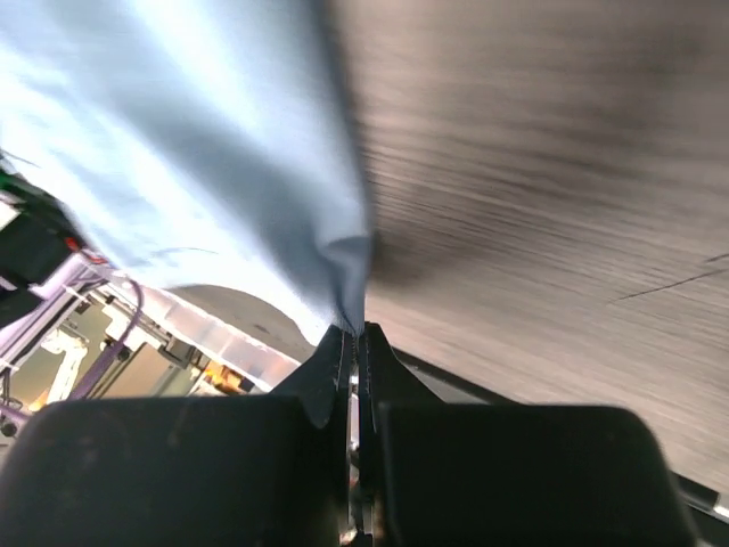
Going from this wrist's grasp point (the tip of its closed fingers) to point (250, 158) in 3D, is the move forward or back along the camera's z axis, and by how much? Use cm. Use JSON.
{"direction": "back", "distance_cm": 2.8}

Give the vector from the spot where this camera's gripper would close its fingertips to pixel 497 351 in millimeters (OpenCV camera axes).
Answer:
(47, 9, 1)

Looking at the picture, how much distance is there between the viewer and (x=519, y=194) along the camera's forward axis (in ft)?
0.28

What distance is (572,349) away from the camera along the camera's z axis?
0.403 feet

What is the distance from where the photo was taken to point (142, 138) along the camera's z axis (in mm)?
137

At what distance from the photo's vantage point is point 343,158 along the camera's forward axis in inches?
4.11

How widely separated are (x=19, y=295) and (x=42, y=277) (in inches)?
1.07

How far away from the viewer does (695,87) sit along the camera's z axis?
0.06 m

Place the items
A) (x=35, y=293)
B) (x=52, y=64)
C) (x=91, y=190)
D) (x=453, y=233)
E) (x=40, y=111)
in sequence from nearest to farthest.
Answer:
(x=453, y=233)
(x=52, y=64)
(x=40, y=111)
(x=91, y=190)
(x=35, y=293)

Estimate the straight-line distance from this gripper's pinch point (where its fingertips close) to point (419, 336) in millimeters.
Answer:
39

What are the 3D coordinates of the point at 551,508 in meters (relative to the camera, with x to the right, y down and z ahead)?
(0.013, 0.016, 0.030)

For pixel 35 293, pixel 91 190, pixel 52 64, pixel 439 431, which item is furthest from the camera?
pixel 35 293

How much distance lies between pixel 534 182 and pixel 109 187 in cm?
17.0

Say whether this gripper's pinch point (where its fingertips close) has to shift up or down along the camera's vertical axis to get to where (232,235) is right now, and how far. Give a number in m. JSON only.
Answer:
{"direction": "up", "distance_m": 0.031}

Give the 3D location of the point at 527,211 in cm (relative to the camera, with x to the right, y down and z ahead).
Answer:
(3.2, -1.2, 8.8)

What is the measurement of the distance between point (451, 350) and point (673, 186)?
0.377 ft

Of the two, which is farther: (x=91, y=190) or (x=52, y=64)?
(x=91, y=190)

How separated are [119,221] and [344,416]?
0.17 m

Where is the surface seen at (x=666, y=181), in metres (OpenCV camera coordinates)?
(0.045, -0.014, 0.067)

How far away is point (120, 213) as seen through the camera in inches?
7.67

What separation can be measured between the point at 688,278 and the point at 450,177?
4.8cm

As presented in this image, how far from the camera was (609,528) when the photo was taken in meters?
0.03

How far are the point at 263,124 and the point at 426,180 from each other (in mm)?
41

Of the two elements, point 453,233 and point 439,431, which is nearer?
point 439,431

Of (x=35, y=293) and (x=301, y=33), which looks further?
(x=35, y=293)

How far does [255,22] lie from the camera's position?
81mm

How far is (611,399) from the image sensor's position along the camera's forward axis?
5.27 inches
